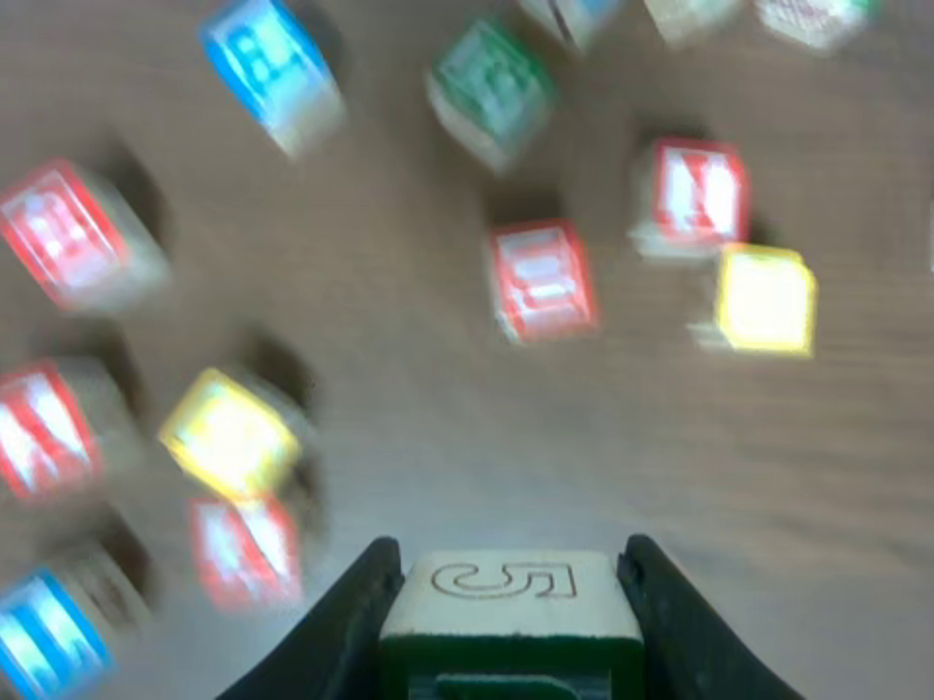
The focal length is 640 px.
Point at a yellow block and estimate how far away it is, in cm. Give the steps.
Position in the image: (769, 290)
Opposite edges: (719, 295), (814, 303)
Apparent span = √((814 − 719)² + (303 − 295)²) = 95 px
Physical span ≈ 3.5 cm
Distance from the camera = focal length × physical span ÷ apparent span = 640 × 3.5 ÷ 95 = 23.6 cm
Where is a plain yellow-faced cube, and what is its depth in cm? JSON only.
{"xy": [228, 436], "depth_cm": 20.7}
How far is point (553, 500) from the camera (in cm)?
24.6
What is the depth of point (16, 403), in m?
0.202
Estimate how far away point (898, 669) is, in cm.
25.7
